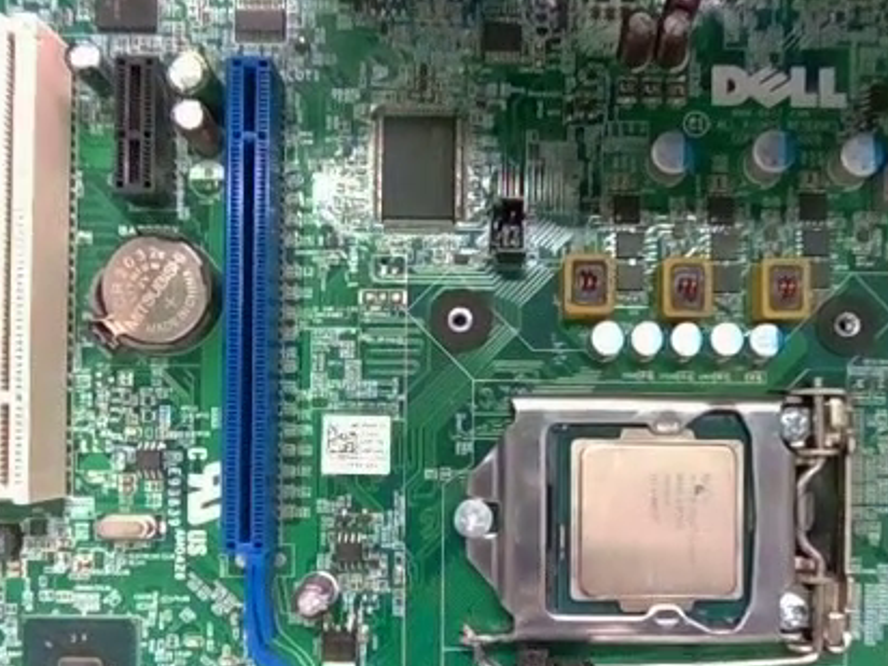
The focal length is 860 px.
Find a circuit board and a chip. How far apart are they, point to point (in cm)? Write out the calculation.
Circuit board: at (369, 533), depth ≈ 16.4 cm
Chip: at (656, 518), depth ≈ 16.0 cm
Difference in the image plane ≈ 5.4 cm
Depth difference = 16.4 - 16.0 = 0.4 cm
Total distance = sqrt(difference in the image plane^2 + depth difference^2) = sqrt(5.4^2 + 0.4^2) = 5.4 cm
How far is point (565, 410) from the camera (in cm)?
16.2
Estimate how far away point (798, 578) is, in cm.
16.3
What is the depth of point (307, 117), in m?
0.164
